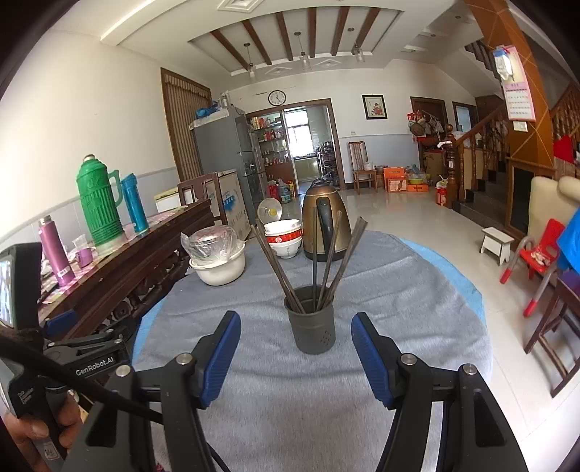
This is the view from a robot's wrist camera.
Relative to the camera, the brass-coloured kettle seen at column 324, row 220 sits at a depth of 21.5 inches.
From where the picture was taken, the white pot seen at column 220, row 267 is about 23.5 inches away.
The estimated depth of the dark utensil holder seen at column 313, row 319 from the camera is 12.7 inches.
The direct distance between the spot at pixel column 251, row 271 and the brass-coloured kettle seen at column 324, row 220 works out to 11.1 inches.
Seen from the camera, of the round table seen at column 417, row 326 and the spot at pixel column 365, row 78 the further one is the spot at pixel column 365, row 78.
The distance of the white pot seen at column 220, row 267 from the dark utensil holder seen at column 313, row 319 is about 14.4 inches.
